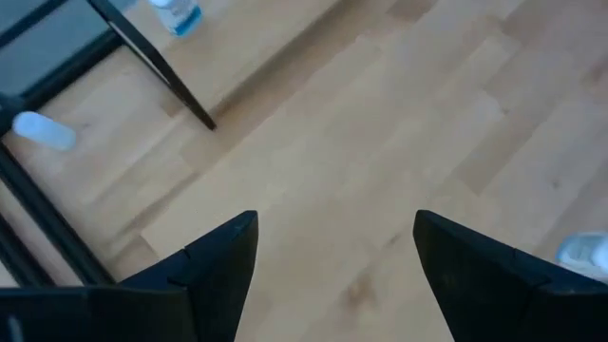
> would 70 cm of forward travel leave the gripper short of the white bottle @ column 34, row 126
Nope.
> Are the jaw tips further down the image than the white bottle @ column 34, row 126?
Yep.
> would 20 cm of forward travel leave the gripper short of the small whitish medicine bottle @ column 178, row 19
Yep.
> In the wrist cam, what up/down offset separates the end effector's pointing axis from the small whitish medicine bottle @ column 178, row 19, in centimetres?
Up: 10.7 cm.
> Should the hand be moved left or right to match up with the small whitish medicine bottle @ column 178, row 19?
Left.
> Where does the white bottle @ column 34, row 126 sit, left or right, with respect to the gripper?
Left.
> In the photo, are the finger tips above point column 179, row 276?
Yep.
